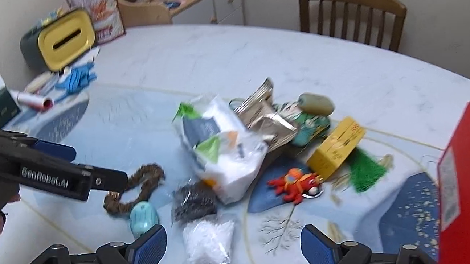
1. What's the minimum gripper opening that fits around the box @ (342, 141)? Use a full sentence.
The box @ (342, 141) is approximately 31 mm in width.
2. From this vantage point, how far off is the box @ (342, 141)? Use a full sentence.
In this image, the depth of the box @ (342, 141) is roughly 284 mm.
